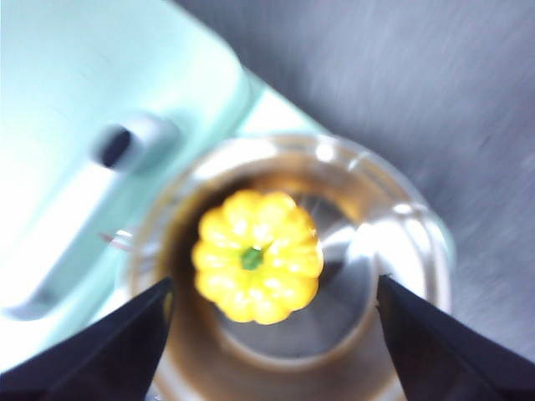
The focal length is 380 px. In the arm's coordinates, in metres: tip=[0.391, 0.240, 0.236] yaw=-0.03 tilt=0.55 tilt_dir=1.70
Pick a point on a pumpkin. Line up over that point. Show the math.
Pumpkin: pixel (257, 266)
Spot straight below the gripper: (288, 279)
Error right in the picture ~ -0.018 m
Error up in the picture ~ 0.006 m
Picture right, in the arm's axes = (cos(yaw), sin(yaw)) = (cos(-0.03), sin(-0.03)) = (1.000, -0.030)
Picture up, in the arm's axes = (-sin(yaw), cos(yaw)) = (0.030, 1.000)
Move = error right * picture right + error up * picture up = -0.018 * (1.000, -0.030) + 0.006 * (0.030, 1.000) = (-0.018, 0.007) m
Goal = tip + move = (0.391, 0.240) + (-0.018, 0.007) = (0.373, 0.247) m
Length of the move = sqrt((-0.018)**2 + 0.007**2) = 0.019 m
Lined up before the move (within 0.02 m)? 0.019 < 0.02, so yes
